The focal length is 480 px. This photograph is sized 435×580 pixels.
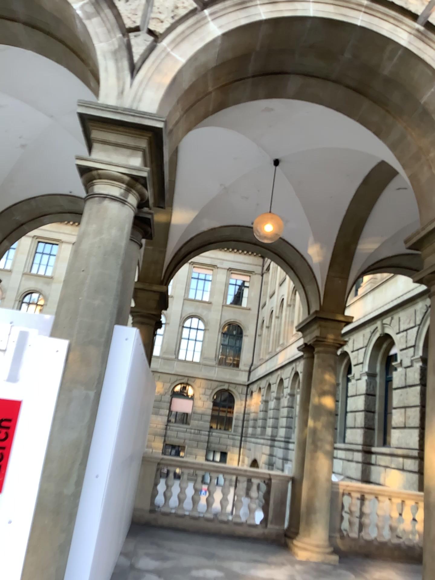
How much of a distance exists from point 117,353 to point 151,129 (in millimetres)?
1636

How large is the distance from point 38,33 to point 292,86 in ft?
8.05

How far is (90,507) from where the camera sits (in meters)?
3.00

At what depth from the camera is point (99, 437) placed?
316 centimetres

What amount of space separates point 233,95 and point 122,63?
140cm

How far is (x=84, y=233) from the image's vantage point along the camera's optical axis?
323 cm

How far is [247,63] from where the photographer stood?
4328 mm

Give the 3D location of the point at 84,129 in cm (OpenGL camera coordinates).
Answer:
(-97, 113, -349)

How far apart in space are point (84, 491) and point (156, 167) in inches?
90.4

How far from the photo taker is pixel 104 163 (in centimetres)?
336

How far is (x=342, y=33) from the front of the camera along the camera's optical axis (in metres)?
4.02

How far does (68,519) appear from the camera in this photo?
290 cm

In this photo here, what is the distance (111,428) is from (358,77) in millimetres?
3702

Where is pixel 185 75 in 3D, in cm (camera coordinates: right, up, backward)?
(-25, 168, -384)

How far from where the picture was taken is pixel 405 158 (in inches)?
185

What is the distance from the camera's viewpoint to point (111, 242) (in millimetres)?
3287

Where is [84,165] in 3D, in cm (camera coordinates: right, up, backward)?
(-94, 84, -338)

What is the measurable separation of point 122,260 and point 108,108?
1.08 meters
